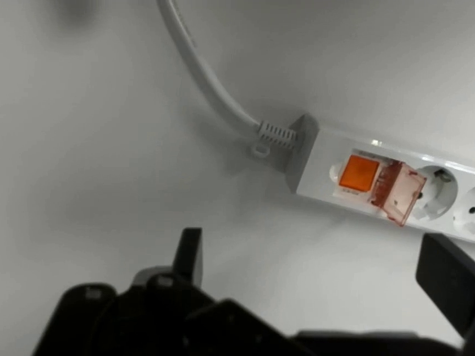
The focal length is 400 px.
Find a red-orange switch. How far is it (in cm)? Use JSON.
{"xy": [358, 176], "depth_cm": 25.7}
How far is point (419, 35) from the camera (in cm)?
25.8
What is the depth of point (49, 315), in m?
0.340
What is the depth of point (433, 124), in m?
0.281
